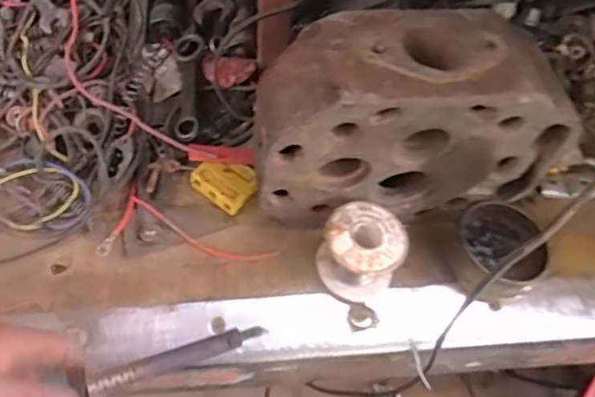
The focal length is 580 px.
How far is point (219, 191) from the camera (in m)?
0.455
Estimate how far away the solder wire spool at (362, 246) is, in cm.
41.5
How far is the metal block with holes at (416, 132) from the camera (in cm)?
40.5
